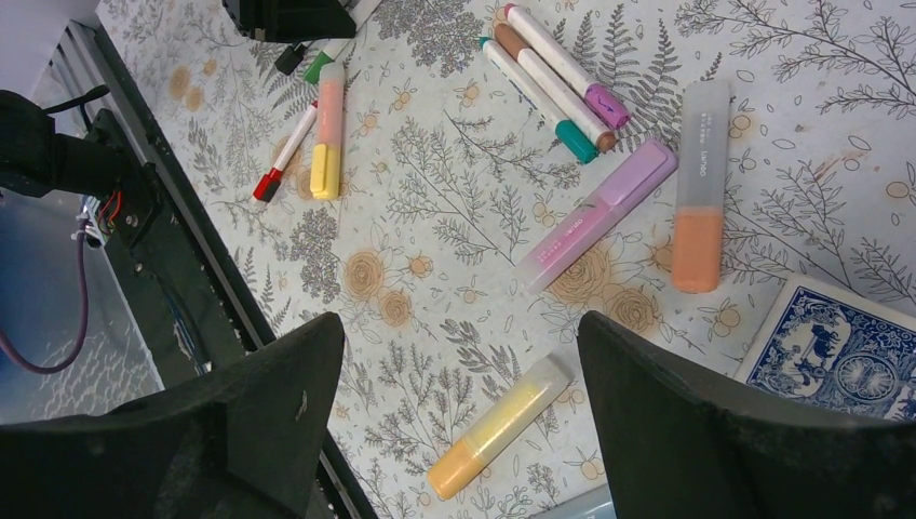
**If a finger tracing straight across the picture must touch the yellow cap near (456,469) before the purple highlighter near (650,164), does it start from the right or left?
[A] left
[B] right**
A

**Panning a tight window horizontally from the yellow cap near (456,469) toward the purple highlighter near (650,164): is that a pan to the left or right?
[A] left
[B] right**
B

